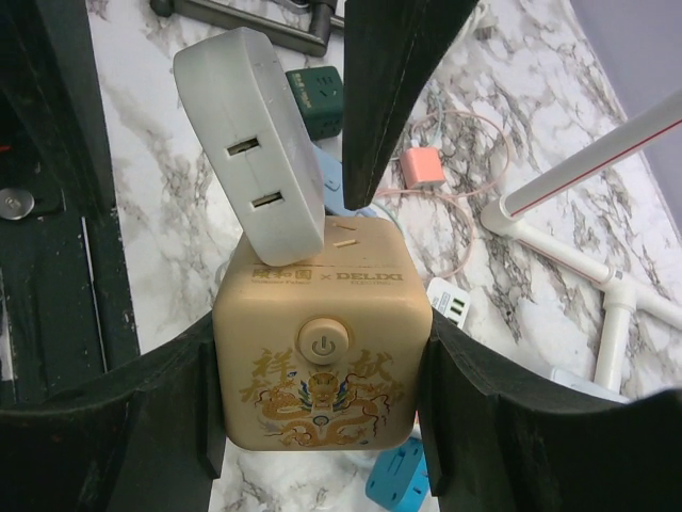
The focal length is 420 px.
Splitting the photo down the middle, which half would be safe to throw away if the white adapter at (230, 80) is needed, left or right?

right

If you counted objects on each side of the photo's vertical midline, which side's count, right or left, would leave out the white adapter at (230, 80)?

right

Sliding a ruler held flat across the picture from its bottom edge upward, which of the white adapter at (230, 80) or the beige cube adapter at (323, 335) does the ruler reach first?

the beige cube adapter

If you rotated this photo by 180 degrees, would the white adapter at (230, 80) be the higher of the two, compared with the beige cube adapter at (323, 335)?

no

